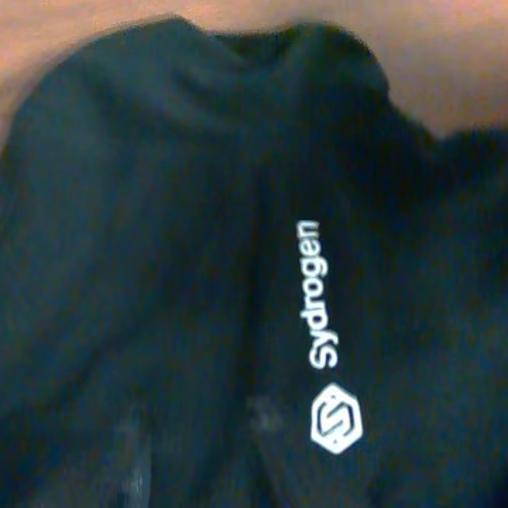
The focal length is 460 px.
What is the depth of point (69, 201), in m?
0.201
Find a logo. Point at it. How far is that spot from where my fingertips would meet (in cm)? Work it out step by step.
Where the fingertips would meet: at (195, 417), depth ~ 9.5 cm
Logo: at (335, 404), depth ~ 18.1 cm
Ahead = object depth - fingertip depth = 18.1 - 9.5 = 8.6 cm
Right of the fingertips ~ 5.5 cm
Down from the fingertips ~ 2.6 cm
Straight-line distance = sqrt(ahead**2 + right**2 + down**2) = sqrt(8.6**2 + 5.5**2 + 2.6**2) = 10.5 cm
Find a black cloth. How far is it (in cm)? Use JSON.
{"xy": [288, 304], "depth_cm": 19.4}
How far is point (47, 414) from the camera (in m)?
0.171
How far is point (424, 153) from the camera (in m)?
0.241
